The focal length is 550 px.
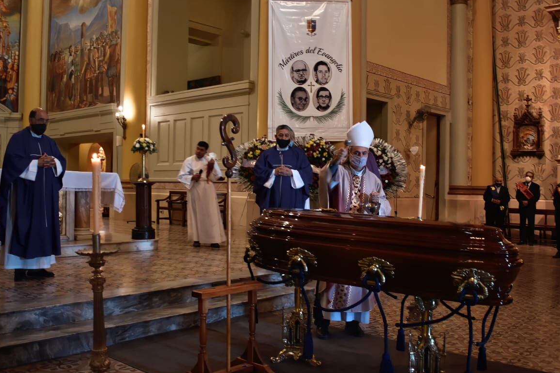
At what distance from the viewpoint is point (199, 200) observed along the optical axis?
27.4ft

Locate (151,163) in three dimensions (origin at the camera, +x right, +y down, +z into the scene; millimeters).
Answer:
(-3155, -571, 13513)

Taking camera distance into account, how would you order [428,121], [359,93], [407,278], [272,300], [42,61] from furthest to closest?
1. [42,61]
2. [428,121]
3. [359,93]
4. [272,300]
5. [407,278]

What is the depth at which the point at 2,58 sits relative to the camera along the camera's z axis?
16.5 meters

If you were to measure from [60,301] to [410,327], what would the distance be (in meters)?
2.73

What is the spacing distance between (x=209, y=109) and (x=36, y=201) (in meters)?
7.15

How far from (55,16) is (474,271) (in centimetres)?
1658

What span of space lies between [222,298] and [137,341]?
1191mm

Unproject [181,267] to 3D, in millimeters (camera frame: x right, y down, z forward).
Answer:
(-1115, 916, 6204)

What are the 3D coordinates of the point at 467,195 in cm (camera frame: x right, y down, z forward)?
(476, 23, 1383)

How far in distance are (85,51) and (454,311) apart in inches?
572

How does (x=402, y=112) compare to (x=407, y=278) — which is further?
(x=402, y=112)

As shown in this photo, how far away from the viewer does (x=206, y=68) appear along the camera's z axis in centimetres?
1669

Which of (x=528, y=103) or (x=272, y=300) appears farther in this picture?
(x=528, y=103)

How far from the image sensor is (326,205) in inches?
169

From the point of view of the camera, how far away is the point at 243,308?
16.6ft

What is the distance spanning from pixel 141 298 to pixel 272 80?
17.2 ft

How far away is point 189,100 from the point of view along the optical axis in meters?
12.5

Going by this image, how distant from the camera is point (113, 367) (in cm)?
352

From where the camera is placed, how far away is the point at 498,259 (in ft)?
7.76

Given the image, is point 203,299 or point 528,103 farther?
point 528,103

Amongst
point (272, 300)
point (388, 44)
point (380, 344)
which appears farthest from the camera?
point (388, 44)

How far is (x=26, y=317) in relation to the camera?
13.2ft
